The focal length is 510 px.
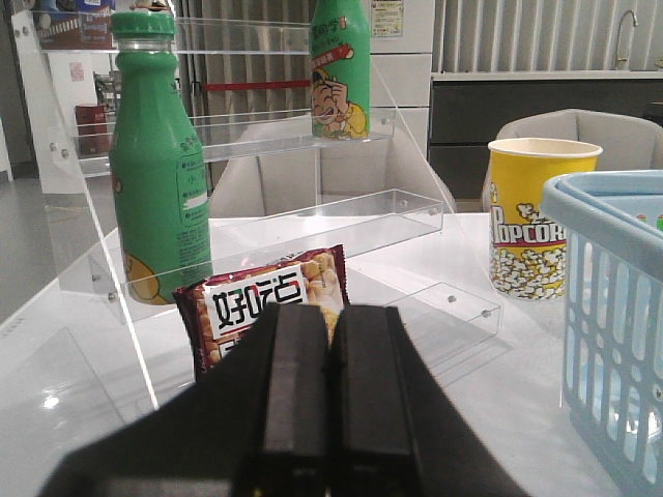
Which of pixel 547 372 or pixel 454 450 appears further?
pixel 547 372

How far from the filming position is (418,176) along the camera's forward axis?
3.376ft

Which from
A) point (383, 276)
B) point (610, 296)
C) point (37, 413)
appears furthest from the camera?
point (383, 276)

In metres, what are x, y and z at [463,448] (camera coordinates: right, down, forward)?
(0.018, 0.030, 0.069)

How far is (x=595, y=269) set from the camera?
1.104 feet

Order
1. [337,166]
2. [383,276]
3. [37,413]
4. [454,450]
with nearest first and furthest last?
[454,450], [37,413], [383,276], [337,166]

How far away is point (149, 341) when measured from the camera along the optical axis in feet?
1.738

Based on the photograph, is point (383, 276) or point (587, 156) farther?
point (383, 276)

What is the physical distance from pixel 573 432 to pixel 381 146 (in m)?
0.761

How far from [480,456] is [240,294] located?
0.990ft

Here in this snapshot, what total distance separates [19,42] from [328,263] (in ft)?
1.045

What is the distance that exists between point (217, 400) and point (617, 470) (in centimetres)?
36.3

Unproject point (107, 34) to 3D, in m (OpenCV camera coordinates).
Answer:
(-0.197, -0.167, 0.448)

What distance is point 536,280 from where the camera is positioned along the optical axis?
59.0 centimetres

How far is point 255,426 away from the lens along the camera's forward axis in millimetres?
70

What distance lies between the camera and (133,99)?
344 millimetres

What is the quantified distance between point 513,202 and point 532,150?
9.5 centimetres

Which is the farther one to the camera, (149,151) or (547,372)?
(547,372)

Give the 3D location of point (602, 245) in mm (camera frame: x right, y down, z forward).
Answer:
(154, 12, 292)

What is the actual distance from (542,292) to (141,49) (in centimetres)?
49.2

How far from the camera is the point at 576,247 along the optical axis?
355 millimetres

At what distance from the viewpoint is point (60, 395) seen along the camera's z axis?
44.1cm

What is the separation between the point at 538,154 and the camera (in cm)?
53.7
